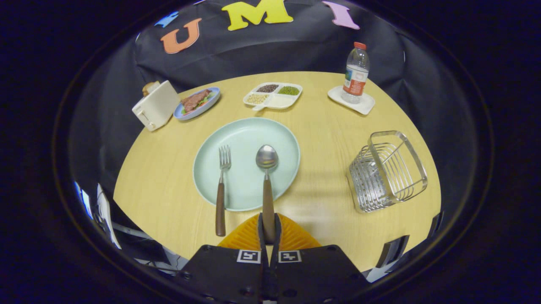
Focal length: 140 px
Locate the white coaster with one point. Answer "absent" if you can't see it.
(367, 107)

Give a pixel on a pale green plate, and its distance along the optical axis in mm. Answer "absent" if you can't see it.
(247, 135), 288 millimeters

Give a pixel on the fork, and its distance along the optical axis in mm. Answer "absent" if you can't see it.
(221, 190), 189 millimeters

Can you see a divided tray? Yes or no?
yes

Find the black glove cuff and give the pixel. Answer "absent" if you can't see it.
absent

